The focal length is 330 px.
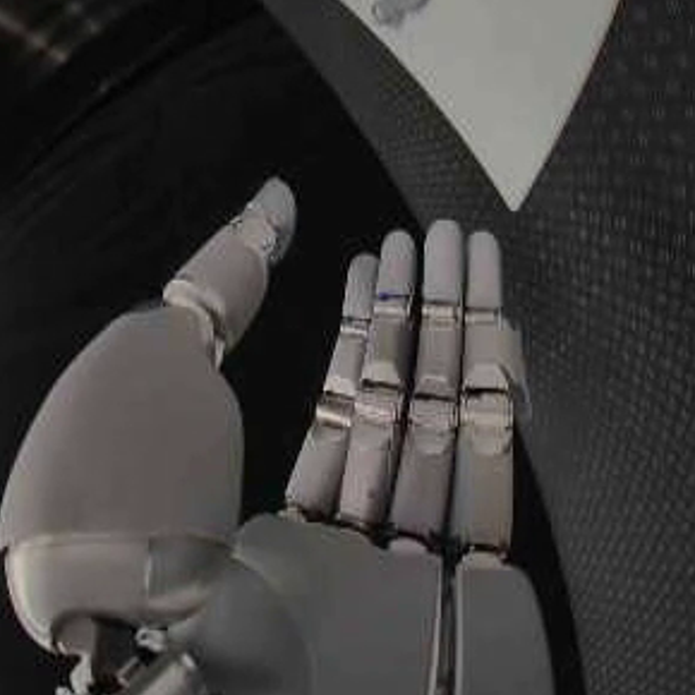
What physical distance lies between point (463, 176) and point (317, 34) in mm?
288

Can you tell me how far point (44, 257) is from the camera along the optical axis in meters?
0.87

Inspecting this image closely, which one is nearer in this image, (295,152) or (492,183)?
(492,183)

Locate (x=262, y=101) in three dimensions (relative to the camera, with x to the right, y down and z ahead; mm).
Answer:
(-284, -732, 1053)

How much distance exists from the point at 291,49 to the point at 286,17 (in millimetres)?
924

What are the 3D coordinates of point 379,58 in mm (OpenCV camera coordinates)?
(43, -225, 278)

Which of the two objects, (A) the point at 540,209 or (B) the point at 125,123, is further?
(B) the point at 125,123

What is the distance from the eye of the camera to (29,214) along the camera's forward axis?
956mm

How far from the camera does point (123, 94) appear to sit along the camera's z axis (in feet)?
3.83

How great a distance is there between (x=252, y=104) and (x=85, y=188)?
74.3 centimetres

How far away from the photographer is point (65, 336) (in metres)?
0.77

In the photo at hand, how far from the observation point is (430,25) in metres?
0.20

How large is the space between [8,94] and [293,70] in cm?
154.5

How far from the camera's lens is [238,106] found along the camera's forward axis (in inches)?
41.40

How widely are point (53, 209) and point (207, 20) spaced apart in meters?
1.06

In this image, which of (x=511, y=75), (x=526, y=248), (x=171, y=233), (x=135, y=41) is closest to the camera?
(x=511, y=75)

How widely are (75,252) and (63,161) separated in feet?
1.97

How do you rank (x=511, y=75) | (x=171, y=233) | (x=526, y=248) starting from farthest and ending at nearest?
(x=171, y=233) > (x=526, y=248) > (x=511, y=75)

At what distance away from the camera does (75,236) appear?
890mm

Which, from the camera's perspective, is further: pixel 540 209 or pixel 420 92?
pixel 420 92

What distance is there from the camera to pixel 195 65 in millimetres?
1179

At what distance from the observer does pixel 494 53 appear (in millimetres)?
162

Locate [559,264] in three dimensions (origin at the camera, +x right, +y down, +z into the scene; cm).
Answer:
(14.1, -4.1, 19.4)
